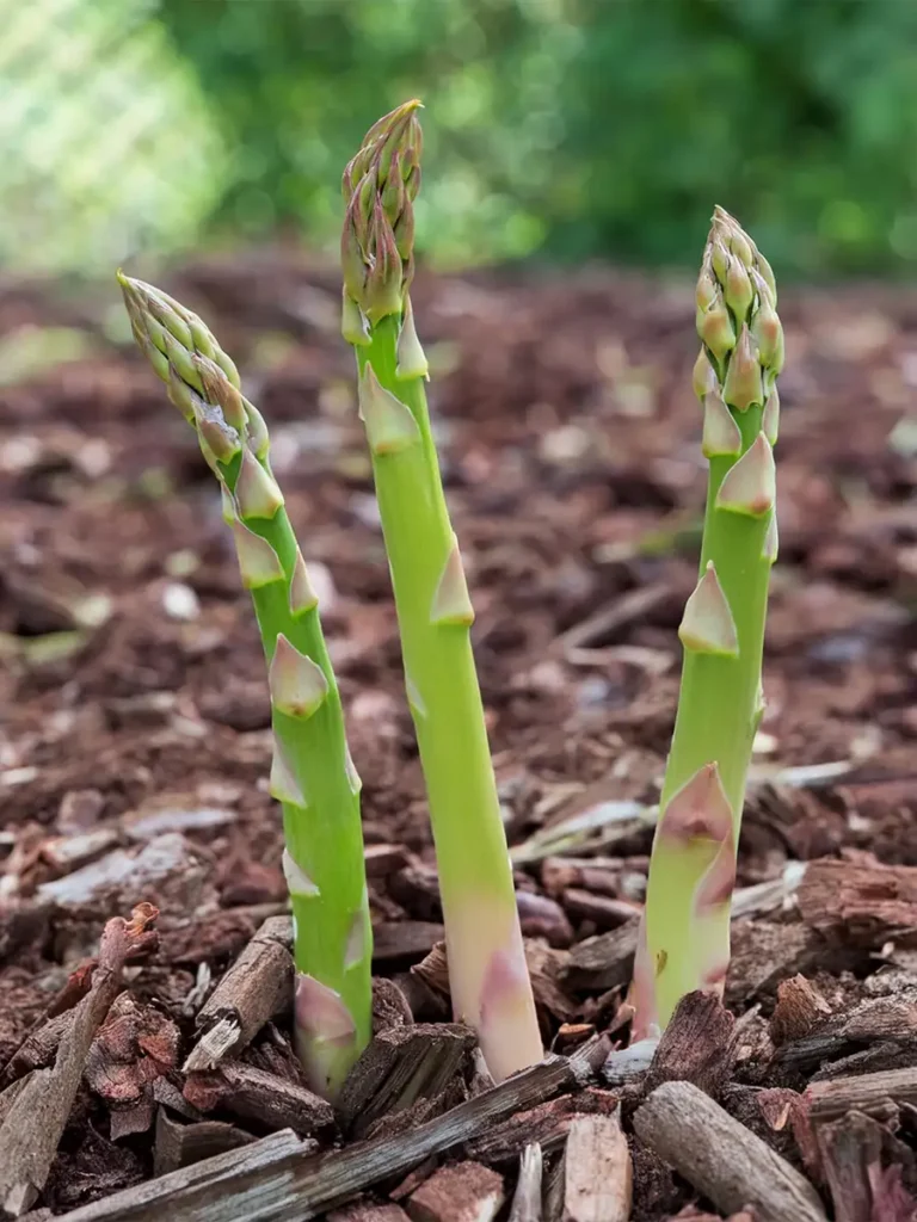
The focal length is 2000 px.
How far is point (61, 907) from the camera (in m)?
0.46
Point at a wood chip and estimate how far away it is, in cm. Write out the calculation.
Pixel: (259, 1098)
Edge pixels: (189, 1079), (333, 1118)
Size in the image = √((333 − 189)² + (1118 − 1079)²) = 149 px
True size ≈ 2.8 cm
Depth = focal length × true size ÷ size in the image = 2000 × 2.8 ÷ 149 = 37.6 cm
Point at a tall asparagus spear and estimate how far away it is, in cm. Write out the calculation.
Pixel: (429, 600)
Edge pixels: (370, 131), (503, 1077)
Size in the image = √((503 − 370)² + (1077 − 131)²) = 955 px
True size ≈ 17.9 cm
Depth = focal length × true size ÷ size in the image = 2000 × 17.9 ÷ 955 = 37.5 cm
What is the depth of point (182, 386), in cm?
36.9
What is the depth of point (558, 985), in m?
0.42
